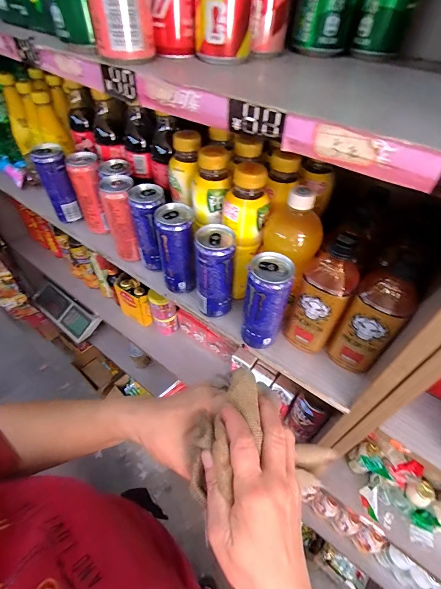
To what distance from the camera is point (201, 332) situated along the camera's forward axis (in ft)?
2.581

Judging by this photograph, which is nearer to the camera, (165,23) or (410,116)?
(165,23)

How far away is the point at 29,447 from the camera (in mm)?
311

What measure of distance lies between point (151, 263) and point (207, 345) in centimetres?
33.0

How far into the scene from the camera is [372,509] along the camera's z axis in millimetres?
548

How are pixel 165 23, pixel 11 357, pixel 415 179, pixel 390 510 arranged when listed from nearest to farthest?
pixel 415 179 → pixel 165 23 → pixel 390 510 → pixel 11 357

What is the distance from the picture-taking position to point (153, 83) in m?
0.274

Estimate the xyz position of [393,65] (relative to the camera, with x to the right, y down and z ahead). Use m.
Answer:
(0.206, -0.272, 0.360)

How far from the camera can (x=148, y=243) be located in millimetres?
508

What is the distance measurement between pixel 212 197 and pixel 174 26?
0.183 metres

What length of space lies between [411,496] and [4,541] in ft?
2.079

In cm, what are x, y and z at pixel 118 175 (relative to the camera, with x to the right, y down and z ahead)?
(-17.1, -20.0, 50.7)

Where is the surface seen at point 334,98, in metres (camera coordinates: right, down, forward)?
(0.142, -0.244, 0.377)

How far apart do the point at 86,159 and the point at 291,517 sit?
598 millimetres

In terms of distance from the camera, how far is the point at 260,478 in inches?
8.95

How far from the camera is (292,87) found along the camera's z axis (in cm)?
36.1

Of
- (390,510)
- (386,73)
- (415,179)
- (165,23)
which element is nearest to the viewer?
(415,179)

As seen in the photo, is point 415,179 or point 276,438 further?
point 276,438

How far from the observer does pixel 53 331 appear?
148.1 centimetres

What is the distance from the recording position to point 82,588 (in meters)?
0.213

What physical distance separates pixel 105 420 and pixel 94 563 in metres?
0.110
